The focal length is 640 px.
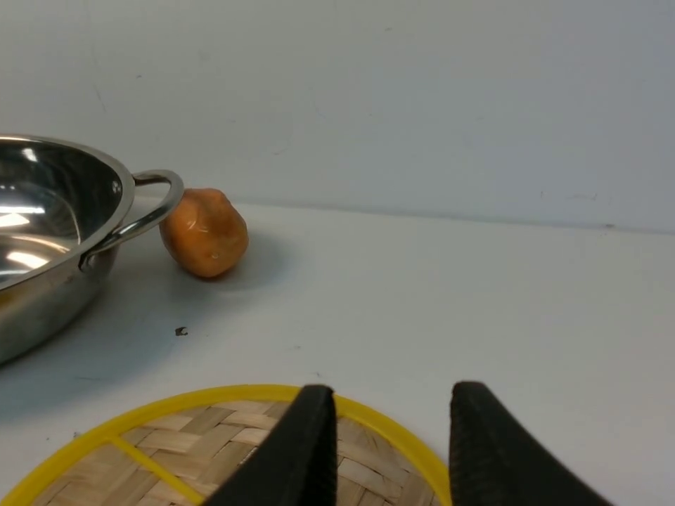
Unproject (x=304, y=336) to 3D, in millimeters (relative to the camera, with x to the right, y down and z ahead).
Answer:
(-22, 55, 423)

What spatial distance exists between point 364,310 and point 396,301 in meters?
0.03

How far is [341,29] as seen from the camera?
514 mm

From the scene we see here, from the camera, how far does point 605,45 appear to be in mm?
487

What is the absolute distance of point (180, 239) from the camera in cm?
45.6

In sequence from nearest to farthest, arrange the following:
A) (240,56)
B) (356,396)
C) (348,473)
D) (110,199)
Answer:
(348,473), (356,396), (110,199), (240,56)

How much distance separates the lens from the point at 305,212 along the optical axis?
0.59m

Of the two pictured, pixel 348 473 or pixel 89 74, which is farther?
pixel 89 74

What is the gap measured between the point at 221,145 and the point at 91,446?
0.32m

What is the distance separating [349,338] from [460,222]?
0.665 feet

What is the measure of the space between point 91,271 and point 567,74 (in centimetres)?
38.0

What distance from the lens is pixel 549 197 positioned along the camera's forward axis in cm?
56.0

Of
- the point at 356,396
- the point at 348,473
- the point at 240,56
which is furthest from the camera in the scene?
the point at 240,56

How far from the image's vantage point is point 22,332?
1.259 feet

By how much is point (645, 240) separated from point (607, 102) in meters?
0.13

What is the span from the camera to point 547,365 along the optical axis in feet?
1.30

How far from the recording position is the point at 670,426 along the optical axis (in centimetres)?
35.0

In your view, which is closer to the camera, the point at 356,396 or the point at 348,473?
the point at 348,473

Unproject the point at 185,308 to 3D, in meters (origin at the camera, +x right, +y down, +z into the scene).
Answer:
(-0.105, 0.039, 0.451)

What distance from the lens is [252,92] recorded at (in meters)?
0.55

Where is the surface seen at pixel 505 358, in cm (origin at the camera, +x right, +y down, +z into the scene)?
(10.8, 6.8, 40.3)

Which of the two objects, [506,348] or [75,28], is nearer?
[506,348]

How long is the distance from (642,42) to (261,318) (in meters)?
0.35
